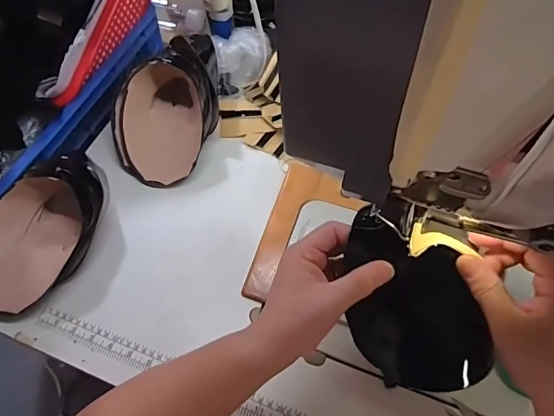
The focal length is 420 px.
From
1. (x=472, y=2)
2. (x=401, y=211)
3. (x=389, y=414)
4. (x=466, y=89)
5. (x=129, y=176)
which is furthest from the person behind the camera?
(x=129, y=176)

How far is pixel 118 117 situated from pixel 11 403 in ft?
3.41

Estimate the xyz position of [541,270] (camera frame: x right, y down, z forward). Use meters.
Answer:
(0.173, 0.041, 0.294)

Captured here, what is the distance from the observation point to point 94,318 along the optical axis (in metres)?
0.48

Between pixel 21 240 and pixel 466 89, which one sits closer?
pixel 466 89

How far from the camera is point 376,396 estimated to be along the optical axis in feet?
1.45

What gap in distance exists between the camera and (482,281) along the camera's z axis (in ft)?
1.00

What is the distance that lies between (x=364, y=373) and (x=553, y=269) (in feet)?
0.75

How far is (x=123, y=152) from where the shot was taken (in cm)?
58.9

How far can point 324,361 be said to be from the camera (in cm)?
46.0

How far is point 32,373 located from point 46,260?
2.998 ft

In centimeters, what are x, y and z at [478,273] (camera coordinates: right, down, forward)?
(14.0, 4.6, 30.8)

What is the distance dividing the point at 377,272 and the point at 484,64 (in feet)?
0.67

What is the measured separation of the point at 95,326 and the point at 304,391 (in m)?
0.25

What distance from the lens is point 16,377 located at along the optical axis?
1.18 metres

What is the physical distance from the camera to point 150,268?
0.52 meters

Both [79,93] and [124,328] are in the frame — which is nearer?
[124,328]

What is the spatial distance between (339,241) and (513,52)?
21.6 cm

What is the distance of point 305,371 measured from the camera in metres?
0.45

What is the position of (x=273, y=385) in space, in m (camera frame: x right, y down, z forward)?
(-0.004, 0.188, 0.448)

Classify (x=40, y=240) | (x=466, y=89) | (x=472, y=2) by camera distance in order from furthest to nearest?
(x=40, y=240) > (x=466, y=89) > (x=472, y=2)

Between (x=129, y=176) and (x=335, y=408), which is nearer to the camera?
(x=335, y=408)

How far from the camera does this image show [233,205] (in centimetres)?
57.0
